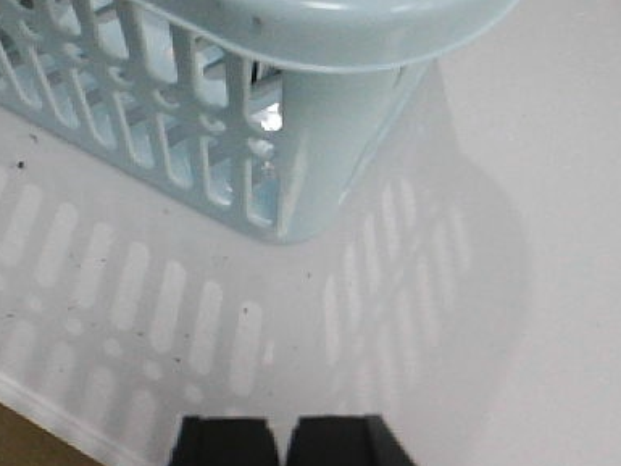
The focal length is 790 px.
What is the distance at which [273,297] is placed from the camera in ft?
1.16

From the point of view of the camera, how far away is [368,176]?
0.39 meters

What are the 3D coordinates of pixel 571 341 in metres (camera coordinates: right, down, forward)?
(0.116, 0.048, 0.359)

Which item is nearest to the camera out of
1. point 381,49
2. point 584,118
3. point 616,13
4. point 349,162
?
point 381,49

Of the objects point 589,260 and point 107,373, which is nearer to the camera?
point 107,373

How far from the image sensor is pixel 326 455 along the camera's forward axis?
103 mm

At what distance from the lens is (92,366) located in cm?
32.7

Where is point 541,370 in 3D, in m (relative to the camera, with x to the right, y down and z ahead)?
(0.100, 0.060, 0.351)

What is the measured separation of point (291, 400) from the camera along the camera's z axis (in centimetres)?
33.1

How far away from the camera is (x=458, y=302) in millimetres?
362

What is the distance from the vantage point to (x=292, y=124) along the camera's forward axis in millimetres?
257

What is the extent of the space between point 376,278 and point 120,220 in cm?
12.0

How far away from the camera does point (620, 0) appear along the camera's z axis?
462 mm

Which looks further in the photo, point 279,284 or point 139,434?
point 279,284

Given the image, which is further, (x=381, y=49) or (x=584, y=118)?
(x=584, y=118)

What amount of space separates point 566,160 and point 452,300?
0.10 m

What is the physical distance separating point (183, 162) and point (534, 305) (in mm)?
171

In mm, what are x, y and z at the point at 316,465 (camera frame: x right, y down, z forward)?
(1, 30, 101)

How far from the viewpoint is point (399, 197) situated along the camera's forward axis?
1.261ft

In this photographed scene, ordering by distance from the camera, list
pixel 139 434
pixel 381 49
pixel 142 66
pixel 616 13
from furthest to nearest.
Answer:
pixel 616 13
pixel 139 434
pixel 142 66
pixel 381 49

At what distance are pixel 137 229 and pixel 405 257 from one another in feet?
0.41

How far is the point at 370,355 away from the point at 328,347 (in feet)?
0.06

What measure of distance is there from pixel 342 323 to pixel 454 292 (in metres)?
0.05
